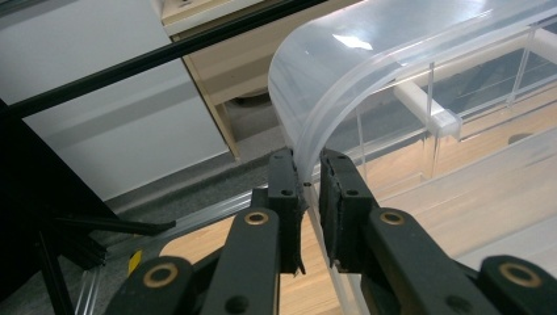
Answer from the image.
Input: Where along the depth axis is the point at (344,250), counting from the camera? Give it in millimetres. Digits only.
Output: 83
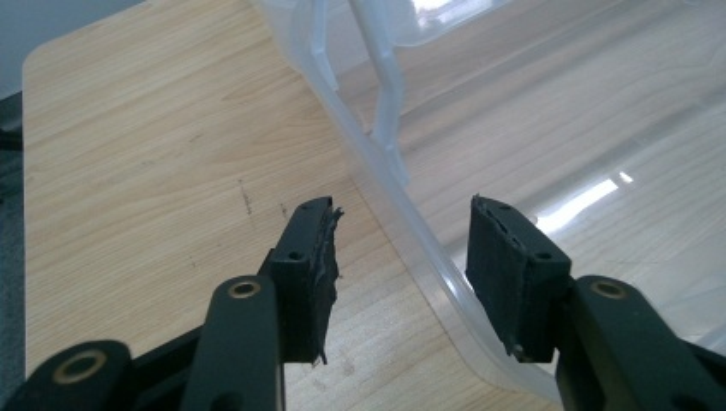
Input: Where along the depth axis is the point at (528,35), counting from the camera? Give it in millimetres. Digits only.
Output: 276
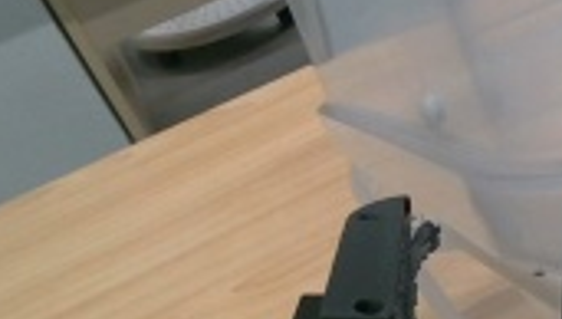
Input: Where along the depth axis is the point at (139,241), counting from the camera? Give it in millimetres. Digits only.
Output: 415
